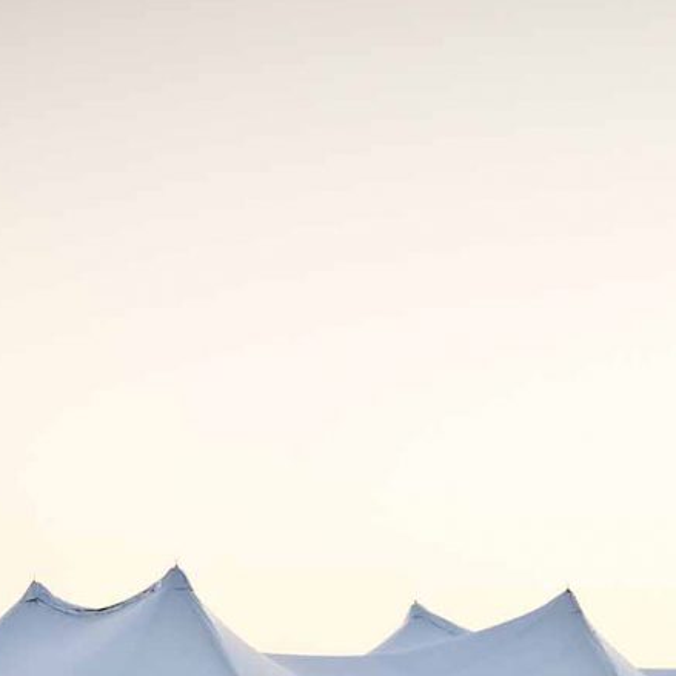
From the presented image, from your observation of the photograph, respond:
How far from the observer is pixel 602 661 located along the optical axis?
30458 mm

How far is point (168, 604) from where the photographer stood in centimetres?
2840

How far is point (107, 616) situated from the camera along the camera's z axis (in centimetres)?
2920

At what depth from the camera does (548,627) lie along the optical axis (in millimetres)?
31398

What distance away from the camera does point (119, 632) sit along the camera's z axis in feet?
92.5

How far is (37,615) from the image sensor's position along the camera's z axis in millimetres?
29884

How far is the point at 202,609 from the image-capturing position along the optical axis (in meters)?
28.3

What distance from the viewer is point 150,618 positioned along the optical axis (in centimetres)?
2816
